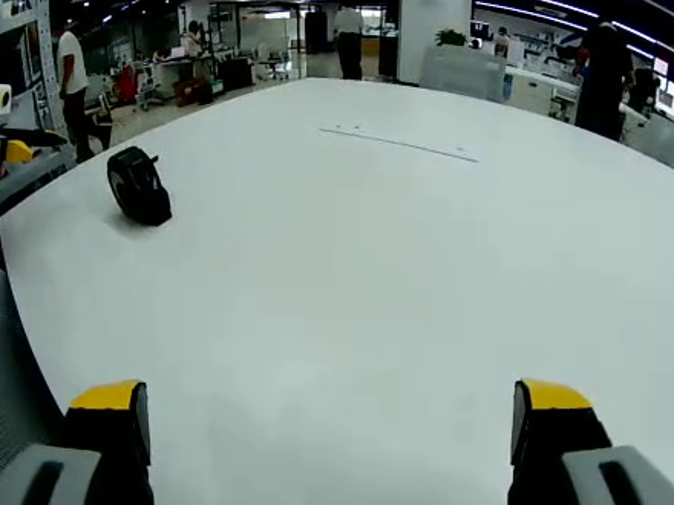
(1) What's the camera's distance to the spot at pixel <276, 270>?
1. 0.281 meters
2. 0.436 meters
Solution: 1
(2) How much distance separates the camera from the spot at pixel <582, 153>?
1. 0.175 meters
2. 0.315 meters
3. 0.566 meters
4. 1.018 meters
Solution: 3
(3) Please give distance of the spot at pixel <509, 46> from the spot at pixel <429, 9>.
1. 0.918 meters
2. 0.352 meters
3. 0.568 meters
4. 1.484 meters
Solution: 4
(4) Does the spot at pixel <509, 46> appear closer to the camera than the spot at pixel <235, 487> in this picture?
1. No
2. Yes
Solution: 1
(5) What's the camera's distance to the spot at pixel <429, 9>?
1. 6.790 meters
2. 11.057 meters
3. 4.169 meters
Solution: 3
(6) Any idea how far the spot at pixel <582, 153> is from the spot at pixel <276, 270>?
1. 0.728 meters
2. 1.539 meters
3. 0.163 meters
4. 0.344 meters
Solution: 1
